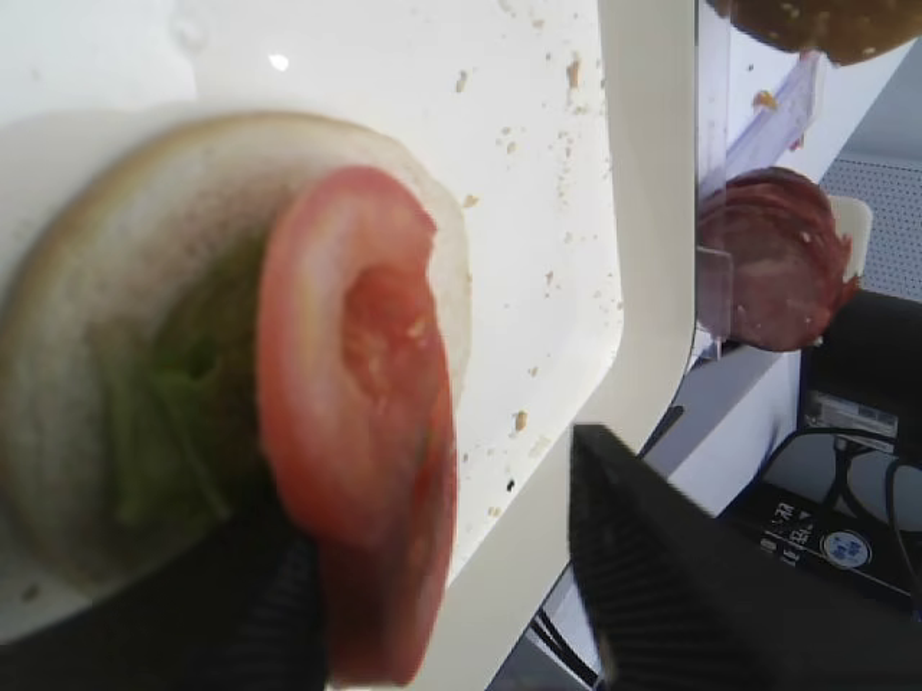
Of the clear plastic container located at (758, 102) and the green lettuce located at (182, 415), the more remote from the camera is the clear plastic container.
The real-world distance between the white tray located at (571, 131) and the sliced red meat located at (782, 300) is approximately 0.105 metres.
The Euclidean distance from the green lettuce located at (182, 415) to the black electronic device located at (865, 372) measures 0.413 metres.
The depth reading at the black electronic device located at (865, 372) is 0.410 metres.
